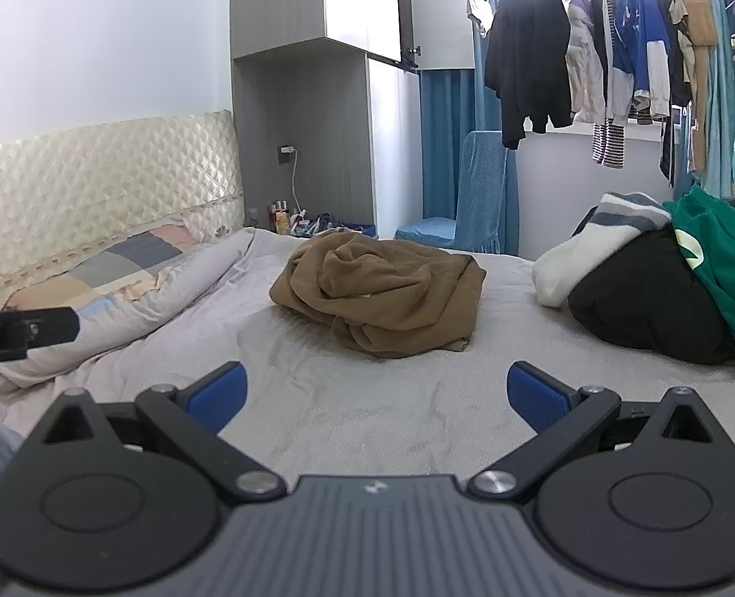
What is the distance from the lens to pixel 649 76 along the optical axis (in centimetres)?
105.2

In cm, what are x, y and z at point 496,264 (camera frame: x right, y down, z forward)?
(37.1, -9.6, 112.2)

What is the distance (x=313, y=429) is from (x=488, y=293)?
55.7 cm

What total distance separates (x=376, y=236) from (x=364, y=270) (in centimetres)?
133.1

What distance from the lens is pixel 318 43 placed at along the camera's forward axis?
56.59 inches

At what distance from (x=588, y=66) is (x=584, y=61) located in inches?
2.85

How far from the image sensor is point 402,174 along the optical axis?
2275 mm

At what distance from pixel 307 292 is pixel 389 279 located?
0.16 m

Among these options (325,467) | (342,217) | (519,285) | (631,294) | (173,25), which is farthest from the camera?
(342,217)

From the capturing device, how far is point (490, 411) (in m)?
0.56

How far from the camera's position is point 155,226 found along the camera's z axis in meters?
1.28

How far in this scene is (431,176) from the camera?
264.8 cm

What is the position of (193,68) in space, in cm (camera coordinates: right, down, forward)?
(-75.4, -96.4, 141.4)

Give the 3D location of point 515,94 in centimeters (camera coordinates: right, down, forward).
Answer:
(63.1, -86.1, 149.0)

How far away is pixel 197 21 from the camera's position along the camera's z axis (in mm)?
1350

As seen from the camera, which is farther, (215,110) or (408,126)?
(408,126)

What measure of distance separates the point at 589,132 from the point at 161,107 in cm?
244.8

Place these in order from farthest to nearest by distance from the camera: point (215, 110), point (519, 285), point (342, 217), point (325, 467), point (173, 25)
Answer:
point (342, 217) → point (215, 110) → point (173, 25) → point (519, 285) → point (325, 467)

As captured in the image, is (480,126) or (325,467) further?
(480,126)

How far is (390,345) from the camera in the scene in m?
0.71

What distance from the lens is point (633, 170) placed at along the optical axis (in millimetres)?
2191

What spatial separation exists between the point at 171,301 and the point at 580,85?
190.7 centimetres

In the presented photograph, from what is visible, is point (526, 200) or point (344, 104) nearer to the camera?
point (344, 104)
